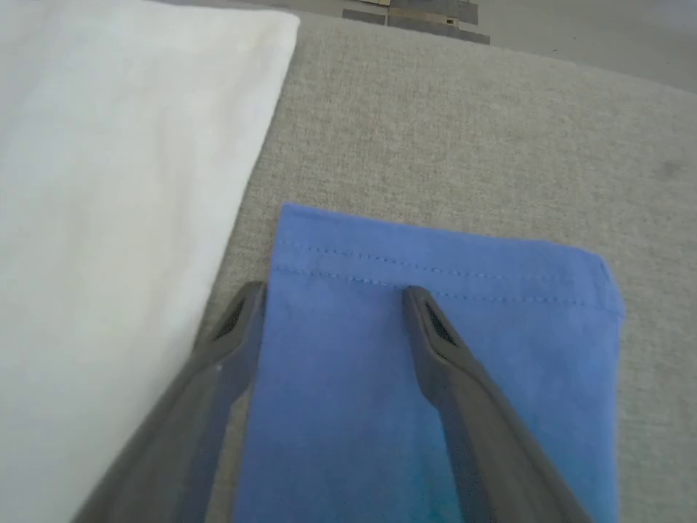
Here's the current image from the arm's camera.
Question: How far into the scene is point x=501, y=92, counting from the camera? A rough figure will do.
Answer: Approx. 14 cm.

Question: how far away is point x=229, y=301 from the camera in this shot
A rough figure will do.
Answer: Approx. 9 cm.

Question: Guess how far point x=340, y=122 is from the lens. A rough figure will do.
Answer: Approx. 12 cm.

